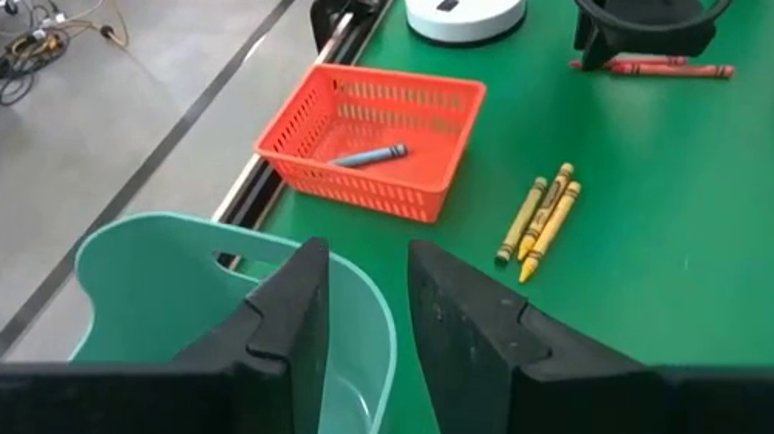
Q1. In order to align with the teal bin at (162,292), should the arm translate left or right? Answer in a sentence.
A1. With the gripper as reference, the teal bin sits to the left.

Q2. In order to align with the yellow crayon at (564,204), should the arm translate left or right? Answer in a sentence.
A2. With the gripper as reference, the yellow crayon at (564,204) sits to the right.

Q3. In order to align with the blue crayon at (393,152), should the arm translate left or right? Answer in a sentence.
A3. With the gripper as reference, the blue crayon at (393,152) sits to the right.

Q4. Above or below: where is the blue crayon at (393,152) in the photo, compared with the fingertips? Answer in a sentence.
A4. The blue crayon at (393,152) appears above the fingertips in the photo.

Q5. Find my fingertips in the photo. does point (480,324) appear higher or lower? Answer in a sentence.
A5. In the photo, point (480,324) appears lower than the fingertips.

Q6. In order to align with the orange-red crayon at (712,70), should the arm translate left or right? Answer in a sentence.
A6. With the gripper as reference, the orange-red crayon at (712,70) sits to the right.

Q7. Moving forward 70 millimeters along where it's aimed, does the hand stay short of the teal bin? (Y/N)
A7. Y.

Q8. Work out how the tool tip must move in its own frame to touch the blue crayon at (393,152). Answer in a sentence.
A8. The fingertips will meet the blue crayon at (393,152) after a gripper-frame move of 46 millimeters to the right, 71 millimeters down and 302 millimeters forward.

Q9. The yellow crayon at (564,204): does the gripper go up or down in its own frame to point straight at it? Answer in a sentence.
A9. In the tool frame, the vertical direction toward the yellow crayon at (564,204) is down.

